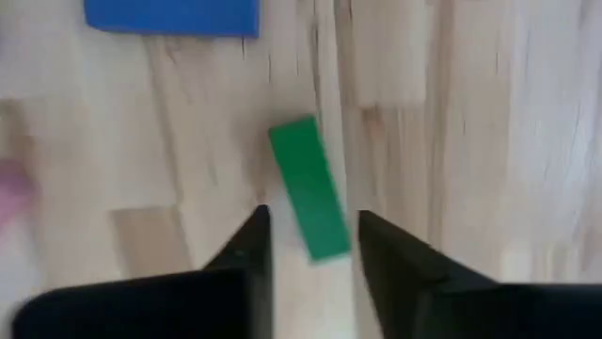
the green block at pixel x=295, y=139 length estimate: 2.7 inches
d(the green block at pixel x=295, y=139, the blue block at pixel x=218, y=18): 2.5 inches
depth reading for the green block at pixel x=295, y=139: 5.7 inches
the green block at pixel x=295, y=139 width, estimated: 0.9 inches
the blue block at pixel x=218, y=18 camera depth: 5.4 inches
